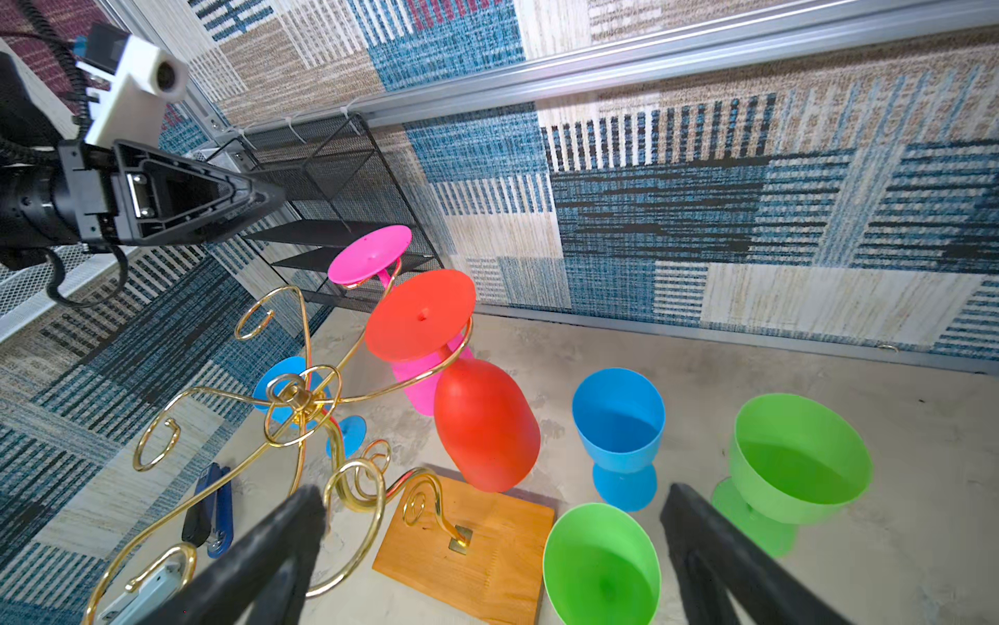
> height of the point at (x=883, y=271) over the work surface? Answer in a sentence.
The point at (x=883, y=271) is 4.1 inches above the work surface.
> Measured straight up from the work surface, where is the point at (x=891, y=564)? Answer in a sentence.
The point at (x=891, y=564) is 0.0 inches above the work surface.
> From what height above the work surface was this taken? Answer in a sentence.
The camera is 19.1 inches above the work surface.
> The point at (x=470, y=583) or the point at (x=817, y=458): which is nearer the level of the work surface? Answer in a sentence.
The one that's lower is the point at (x=470, y=583).
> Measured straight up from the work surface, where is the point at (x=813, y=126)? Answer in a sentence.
The point at (x=813, y=126) is 10.8 inches above the work surface.
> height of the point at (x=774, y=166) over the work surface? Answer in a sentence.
The point at (x=774, y=166) is 9.3 inches above the work surface.
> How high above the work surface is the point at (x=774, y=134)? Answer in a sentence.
Relative to the work surface, the height of the point at (x=774, y=134) is 10.6 inches.
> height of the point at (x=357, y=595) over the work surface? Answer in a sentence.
Relative to the work surface, the height of the point at (x=357, y=595) is 0.0 inches.
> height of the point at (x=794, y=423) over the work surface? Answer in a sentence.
The point at (x=794, y=423) is 5.5 inches above the work surface.
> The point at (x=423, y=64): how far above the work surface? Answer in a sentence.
Measured up from the work surface, the point at (x=423, y=64) is at 16.0 inches.
